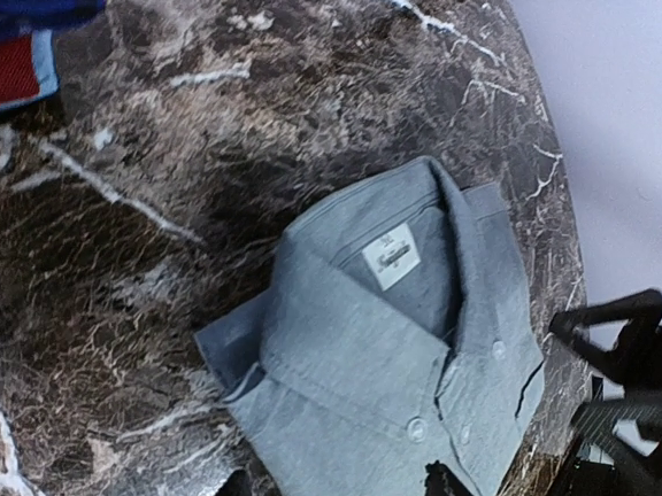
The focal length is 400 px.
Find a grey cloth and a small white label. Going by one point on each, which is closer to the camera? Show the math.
Grey cloth: pixel (360, 384), depth ≈ 15.8 cm
Small white label: pixel (391, 255), depth ≈ 19.3 cm
Comparison: 15.8 < 19.3
Answer: grey cloth
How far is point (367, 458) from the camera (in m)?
0.166
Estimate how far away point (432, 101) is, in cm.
27.1
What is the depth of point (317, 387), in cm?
14.5
